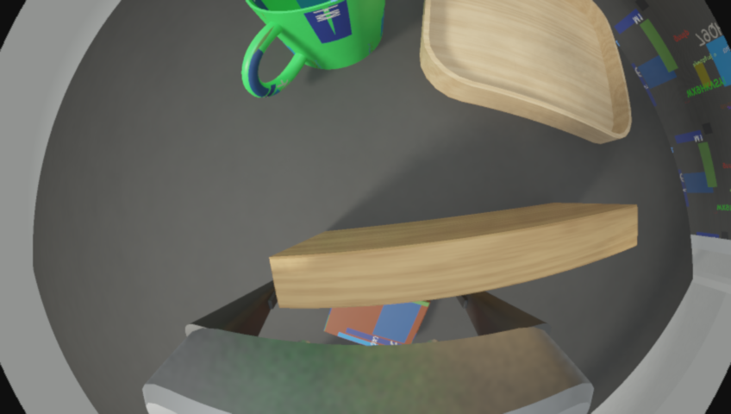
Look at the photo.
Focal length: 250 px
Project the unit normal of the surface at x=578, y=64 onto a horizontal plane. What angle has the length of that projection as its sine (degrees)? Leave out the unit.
0

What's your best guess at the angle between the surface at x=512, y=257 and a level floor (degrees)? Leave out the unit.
0

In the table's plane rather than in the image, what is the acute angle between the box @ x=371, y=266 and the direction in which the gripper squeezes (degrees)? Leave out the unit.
7

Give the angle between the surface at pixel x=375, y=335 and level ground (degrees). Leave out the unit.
0

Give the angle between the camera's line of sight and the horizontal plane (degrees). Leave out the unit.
84

